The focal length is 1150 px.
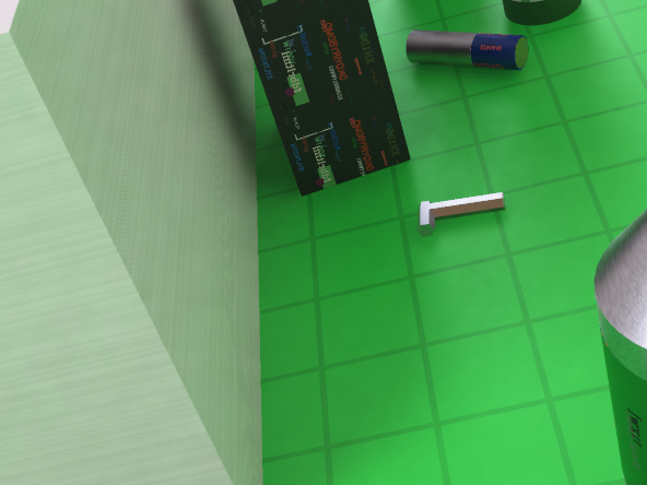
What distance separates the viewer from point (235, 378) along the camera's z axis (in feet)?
1.441

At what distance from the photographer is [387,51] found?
26.10 inches

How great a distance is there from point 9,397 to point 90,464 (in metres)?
0.040

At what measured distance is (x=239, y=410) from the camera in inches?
17.07

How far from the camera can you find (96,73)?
35.2cm

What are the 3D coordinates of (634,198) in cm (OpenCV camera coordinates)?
(13.8, -2.0, 51.1)

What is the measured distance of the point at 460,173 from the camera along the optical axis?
55.8 centimetres

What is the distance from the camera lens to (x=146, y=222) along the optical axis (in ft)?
1.206

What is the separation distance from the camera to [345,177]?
1.886 ft

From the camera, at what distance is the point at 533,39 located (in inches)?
24.86

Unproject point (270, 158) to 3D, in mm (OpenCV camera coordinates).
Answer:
(-28, -45, 611)

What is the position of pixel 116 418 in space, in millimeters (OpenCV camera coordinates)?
(-67, 58, 372)

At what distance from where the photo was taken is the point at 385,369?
1.546 ft
